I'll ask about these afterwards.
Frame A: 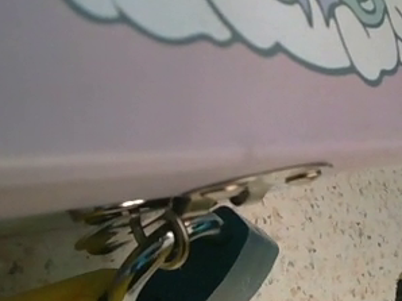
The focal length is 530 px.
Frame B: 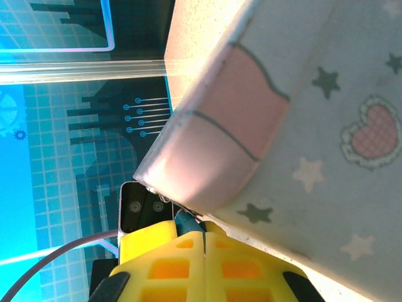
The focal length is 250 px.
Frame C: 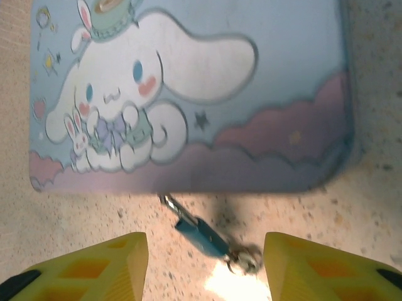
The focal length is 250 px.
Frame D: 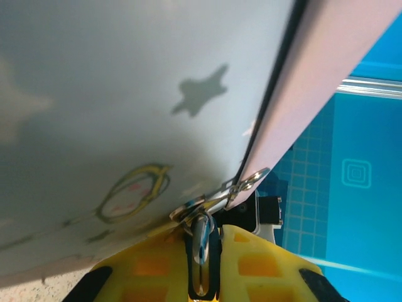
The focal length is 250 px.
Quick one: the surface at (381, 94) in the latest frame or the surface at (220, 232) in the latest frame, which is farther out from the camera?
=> The surface at (381, 94) in the latest frame lies farther out.
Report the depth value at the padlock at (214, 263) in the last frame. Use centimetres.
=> Maybe 6.8cm.
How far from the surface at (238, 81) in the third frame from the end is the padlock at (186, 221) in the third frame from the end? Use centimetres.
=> 7.1cm
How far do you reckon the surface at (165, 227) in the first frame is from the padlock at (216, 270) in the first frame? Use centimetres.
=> roughly 2.0cm
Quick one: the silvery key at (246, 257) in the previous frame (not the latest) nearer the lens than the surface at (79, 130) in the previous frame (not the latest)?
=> no
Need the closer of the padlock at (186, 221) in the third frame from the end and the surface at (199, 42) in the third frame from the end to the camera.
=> The padlock at (186, 221) in the third frame from the end is the nearer one.
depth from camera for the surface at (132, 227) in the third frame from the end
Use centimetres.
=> It's about 18.9cm away.
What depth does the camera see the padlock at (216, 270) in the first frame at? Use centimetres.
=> Around 9.2cm.
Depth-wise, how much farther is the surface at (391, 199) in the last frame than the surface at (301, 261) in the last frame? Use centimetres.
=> Just about 57.3cm.
